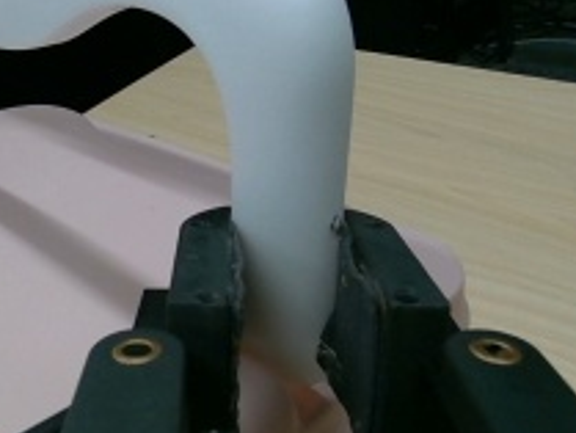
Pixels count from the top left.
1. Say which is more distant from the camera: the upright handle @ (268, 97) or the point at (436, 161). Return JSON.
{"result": "point at (436, 161)"}
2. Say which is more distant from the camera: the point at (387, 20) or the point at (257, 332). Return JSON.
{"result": "point at (387, 20)"}
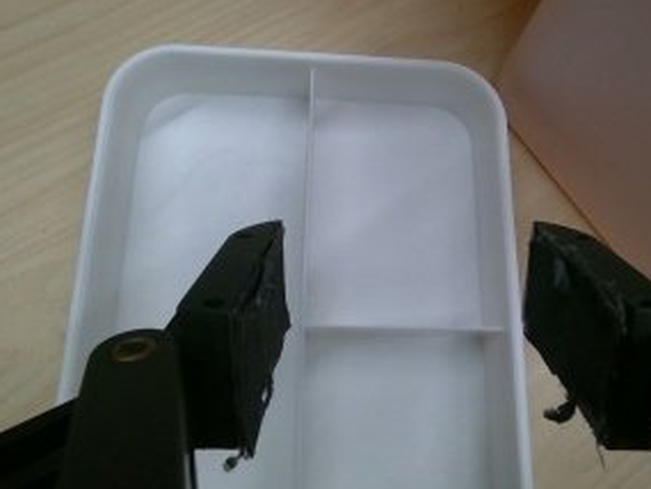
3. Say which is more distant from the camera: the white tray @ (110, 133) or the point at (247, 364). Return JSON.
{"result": "white tray @ (110, 133)"}
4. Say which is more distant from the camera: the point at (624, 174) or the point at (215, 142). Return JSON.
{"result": "point at (215, 142)"}
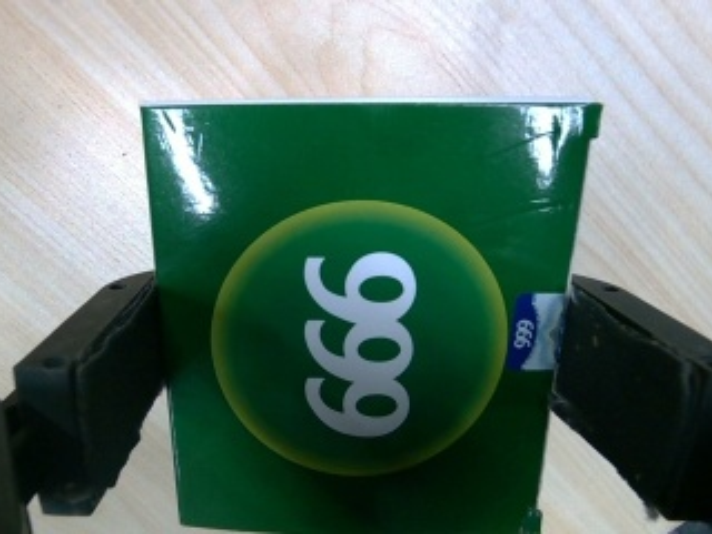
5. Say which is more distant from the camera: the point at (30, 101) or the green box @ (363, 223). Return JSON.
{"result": "point at (30, 101)"}
